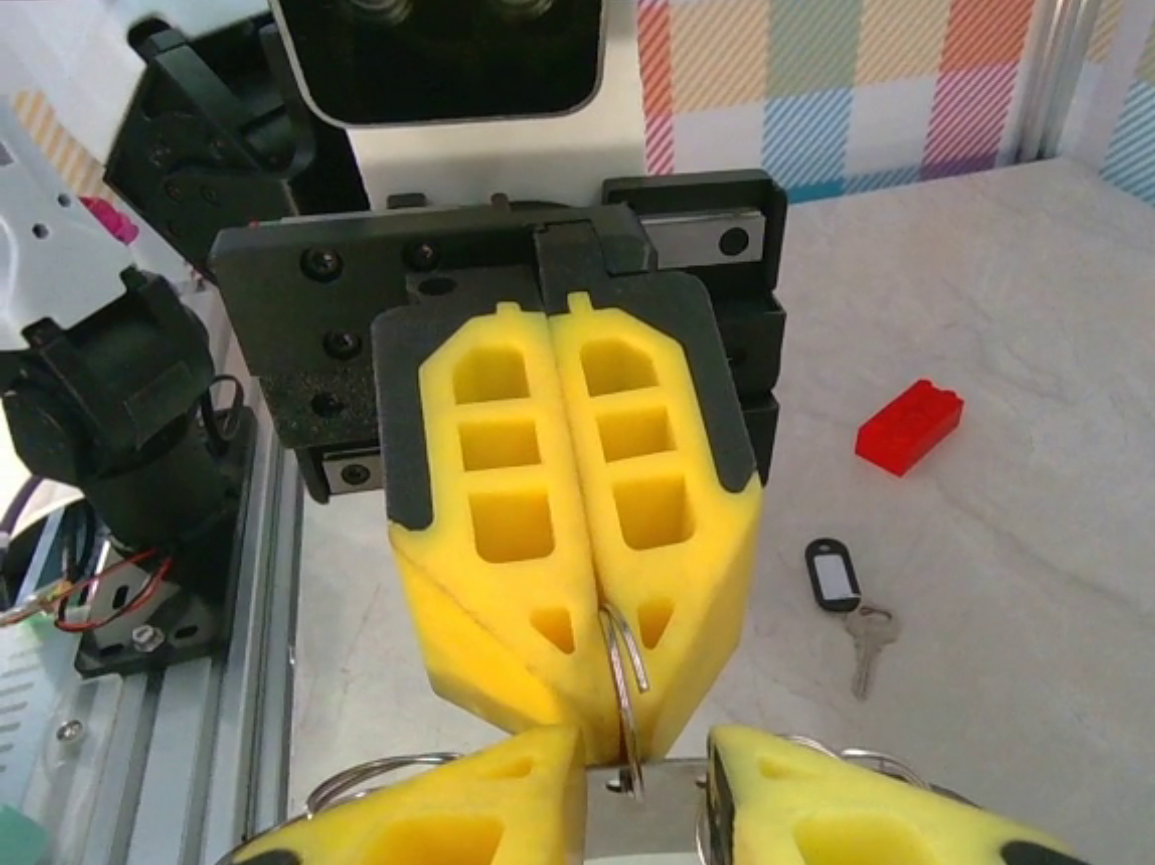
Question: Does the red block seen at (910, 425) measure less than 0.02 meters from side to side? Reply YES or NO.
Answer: NO.

